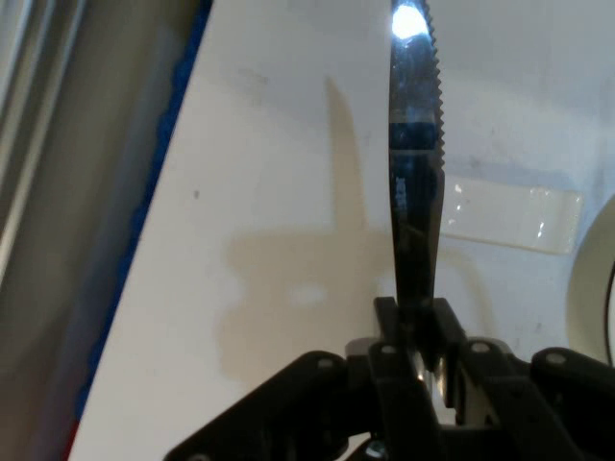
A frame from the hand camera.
<question>Does the camera see the spot at x=522, y=168 at a greater distance than the spot at x=407, y=368?</question>
<answer>yep</answer>
<question>For this image, determine the depth of the spot at x=497, y=157. Give it in cm.</question>
<answer>30.2cm</answer>
<question>Find the depth of the spot at x=117, y=119. Give it in cm.</question>
<answer>35.9cm</answer>
<question>How far is the spot at x=398, y=90 from me, looking through this camera (cm)?</question>
<answer>16.5cm</answer>
<question>What's the depth to the spot at x=73, y=148 (cm)?</question>
<answer>36.9cm</answer>
<question>What is the distance between the camera and the spot at x=457, y=439 (cm)?</question>
<answer>10.5cm</answer>
<question>Give me the direct distance from the spot at x=398, y=90 to the spot at x=497, y=157. Give it in cm.</question>
<answer>15.5cm</answer>
